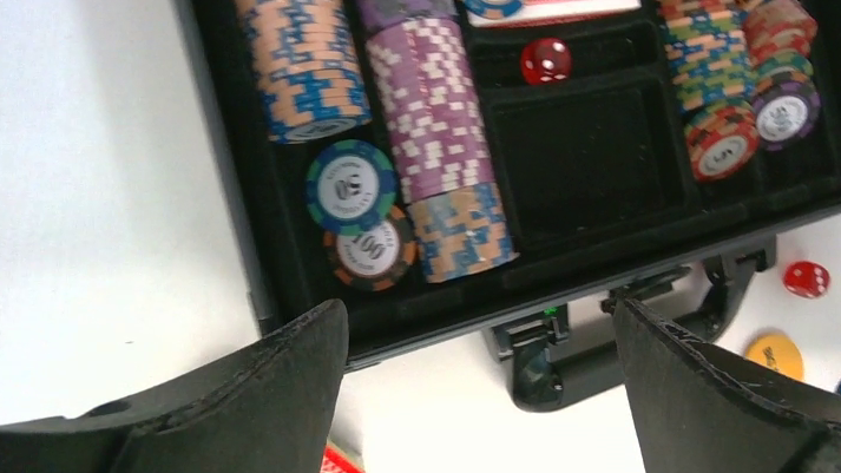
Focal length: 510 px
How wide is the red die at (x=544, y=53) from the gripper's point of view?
My estimate is 0.024 m.
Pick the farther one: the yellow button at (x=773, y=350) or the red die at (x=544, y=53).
The farther one is the yellow button.
